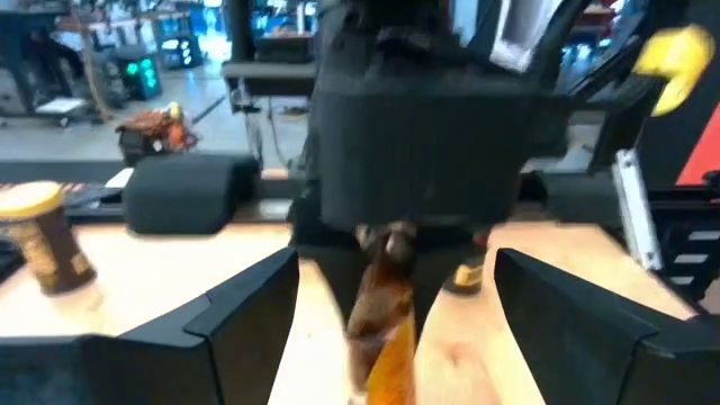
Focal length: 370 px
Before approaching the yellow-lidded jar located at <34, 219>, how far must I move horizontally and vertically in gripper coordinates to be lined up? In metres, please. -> left by 0.314 metres, down by 0.070 metres
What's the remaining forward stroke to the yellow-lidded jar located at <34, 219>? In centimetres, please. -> approximately 21.1 centimetres
